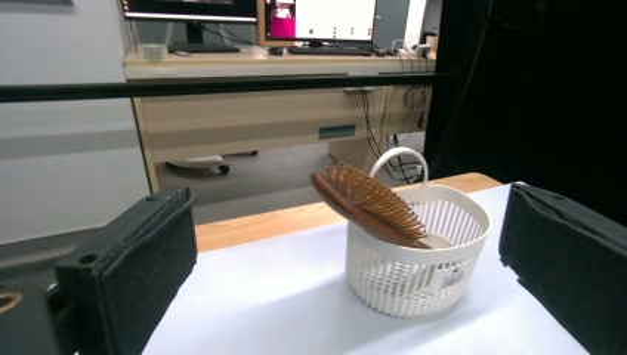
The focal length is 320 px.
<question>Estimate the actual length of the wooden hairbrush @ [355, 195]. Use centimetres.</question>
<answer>11.1 cm</answer>
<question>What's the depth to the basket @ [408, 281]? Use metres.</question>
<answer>0.316 m</answer>
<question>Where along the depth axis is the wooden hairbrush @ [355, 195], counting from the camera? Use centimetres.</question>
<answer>27.6 cm</answer>
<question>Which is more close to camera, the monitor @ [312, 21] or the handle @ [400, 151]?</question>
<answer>the handle</answer>
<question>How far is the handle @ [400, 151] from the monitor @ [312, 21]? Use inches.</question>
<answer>60.1 in</answer>
